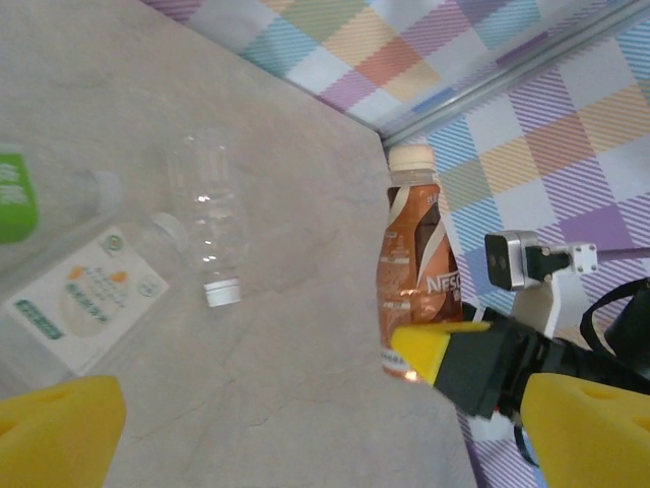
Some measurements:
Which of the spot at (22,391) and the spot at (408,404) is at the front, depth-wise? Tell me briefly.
The spot at (22,391), by the look of it.
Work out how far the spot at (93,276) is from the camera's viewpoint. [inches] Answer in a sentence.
Its depth is about 10.2 inches.
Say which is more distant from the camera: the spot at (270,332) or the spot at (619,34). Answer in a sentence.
It would be the spot at (619,34).
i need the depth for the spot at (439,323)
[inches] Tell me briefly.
Roughly 10.4 inches from the viewpoint.
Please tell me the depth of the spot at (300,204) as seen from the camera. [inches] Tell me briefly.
21.7 inches, roughly.
